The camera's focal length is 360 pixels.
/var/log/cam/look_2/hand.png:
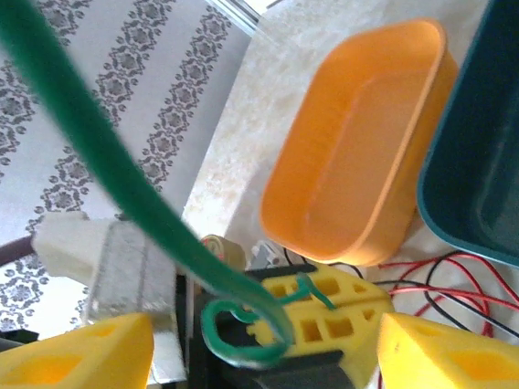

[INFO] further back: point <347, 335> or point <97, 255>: Point <347, 335>
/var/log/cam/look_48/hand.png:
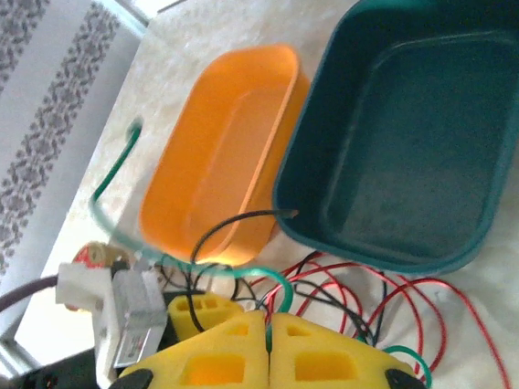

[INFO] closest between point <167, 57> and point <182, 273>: Point <182, 273>
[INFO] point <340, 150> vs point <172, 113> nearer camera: Point <340, 150>
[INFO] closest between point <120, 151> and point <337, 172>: Point <337, 172>
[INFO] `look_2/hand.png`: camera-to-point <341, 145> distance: 43.8 centimeters
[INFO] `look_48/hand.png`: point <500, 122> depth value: 27.5 centimeters
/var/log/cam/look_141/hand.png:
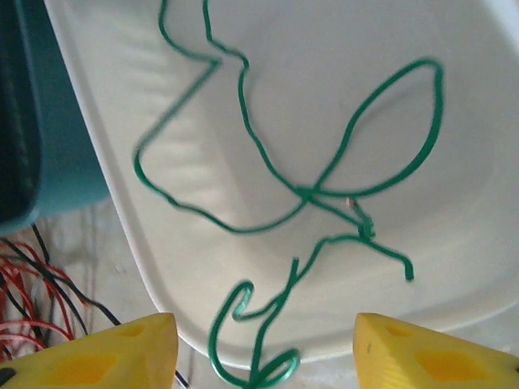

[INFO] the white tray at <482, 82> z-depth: 13.8 centimeters
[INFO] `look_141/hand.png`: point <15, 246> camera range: 34.7 centimeters
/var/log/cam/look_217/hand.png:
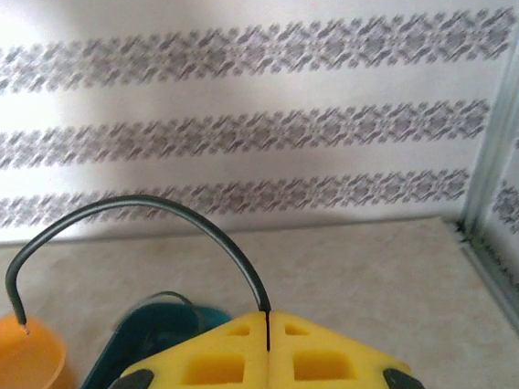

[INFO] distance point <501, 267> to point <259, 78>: 52.9 centimeters
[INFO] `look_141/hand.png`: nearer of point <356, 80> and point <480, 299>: Point <480, 299>
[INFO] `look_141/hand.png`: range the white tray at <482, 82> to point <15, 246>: 39.7 centimeters
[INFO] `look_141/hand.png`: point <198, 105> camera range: 21.6 centimeters
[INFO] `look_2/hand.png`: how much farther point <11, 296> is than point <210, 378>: 48.6 centimeters
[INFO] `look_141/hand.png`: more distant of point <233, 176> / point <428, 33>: Point <233, 176>
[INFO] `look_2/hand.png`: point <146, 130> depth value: 74.5 centimeters
